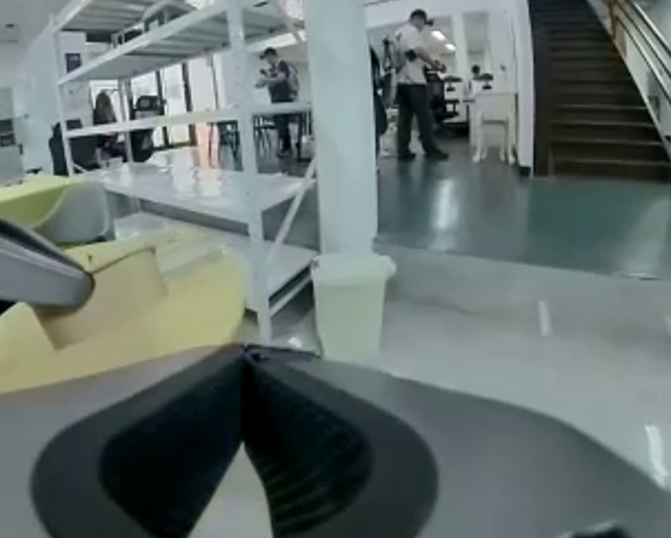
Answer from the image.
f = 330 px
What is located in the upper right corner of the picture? It is a dark staircase with a handrail.
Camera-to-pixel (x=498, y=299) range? 1.66 m
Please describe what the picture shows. The picture shows a bright indoor workspace seen from behind a dark gripper, with furniture in the foreground and several people in the background.
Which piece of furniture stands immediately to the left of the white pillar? A white shelving unit stands immediately to the left of the pillar.
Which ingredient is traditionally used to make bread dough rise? Yeast.
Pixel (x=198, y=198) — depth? 1.49 m
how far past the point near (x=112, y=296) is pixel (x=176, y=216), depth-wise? 2.34 m
